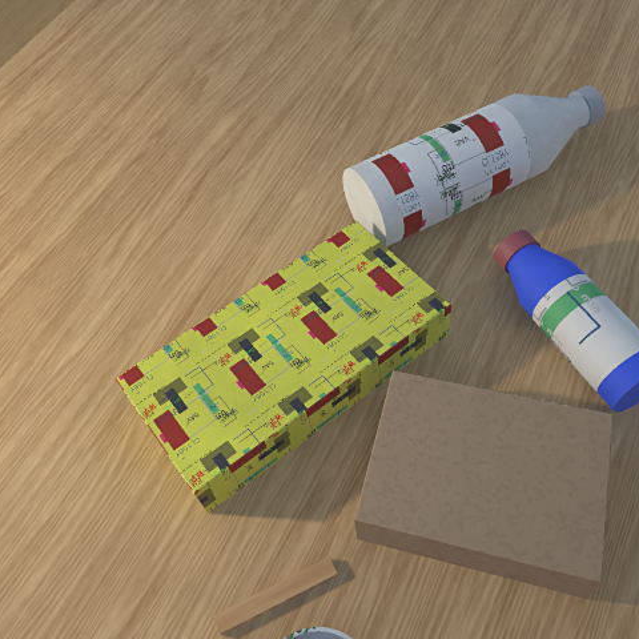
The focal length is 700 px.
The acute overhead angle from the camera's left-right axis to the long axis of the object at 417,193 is 28°.
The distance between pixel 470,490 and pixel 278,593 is 125mm.
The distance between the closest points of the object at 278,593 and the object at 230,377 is 59mm.
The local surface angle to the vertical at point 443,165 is 58°.
